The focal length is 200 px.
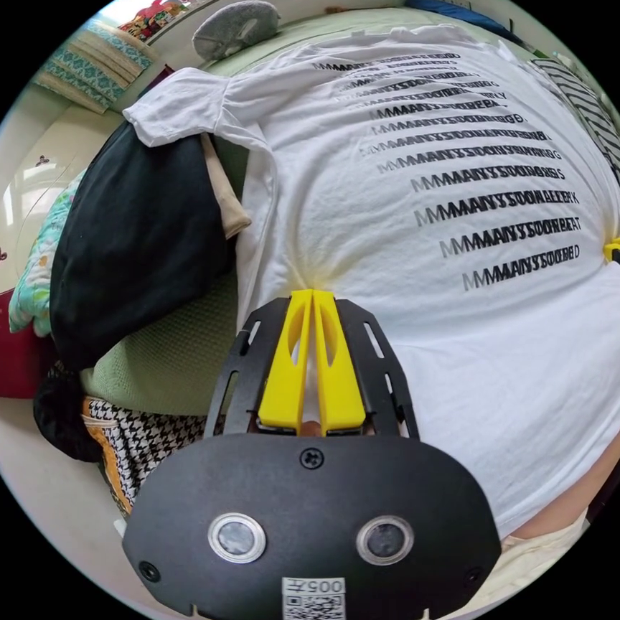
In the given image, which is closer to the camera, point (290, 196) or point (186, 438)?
point (290, 196)

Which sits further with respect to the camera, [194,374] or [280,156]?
[194,374]

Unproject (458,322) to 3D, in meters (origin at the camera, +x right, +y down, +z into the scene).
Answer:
(0.141, 0.013, 0.160)

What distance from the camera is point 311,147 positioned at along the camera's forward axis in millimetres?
204

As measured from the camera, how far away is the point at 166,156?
0.535 ft

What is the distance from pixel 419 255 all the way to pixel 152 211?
0.28 meters

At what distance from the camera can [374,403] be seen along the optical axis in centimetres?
6.8

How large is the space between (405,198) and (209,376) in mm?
323

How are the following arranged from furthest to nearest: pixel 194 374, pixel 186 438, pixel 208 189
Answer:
pixel 186 438
pixel 194 374
pixel 208 189

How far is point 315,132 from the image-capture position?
20.3 centimetres

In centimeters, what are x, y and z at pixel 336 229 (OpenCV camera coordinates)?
(2.7, -8.2, 19.3)

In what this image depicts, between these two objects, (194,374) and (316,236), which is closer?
(316,236)

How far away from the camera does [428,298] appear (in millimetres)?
167

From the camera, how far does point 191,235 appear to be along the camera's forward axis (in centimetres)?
17.5

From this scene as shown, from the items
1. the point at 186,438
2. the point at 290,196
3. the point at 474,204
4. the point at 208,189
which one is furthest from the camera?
the point at 186,438

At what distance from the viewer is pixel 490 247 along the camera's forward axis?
0.14 metres

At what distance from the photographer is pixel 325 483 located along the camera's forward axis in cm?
4.2

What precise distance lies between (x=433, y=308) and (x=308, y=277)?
12.8cm

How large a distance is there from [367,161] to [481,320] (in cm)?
20.4

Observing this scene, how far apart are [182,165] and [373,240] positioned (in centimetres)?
23.2

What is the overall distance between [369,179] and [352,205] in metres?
0.04

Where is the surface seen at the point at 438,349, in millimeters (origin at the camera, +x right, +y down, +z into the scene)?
(123, 38, 169)

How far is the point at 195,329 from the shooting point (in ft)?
0.82
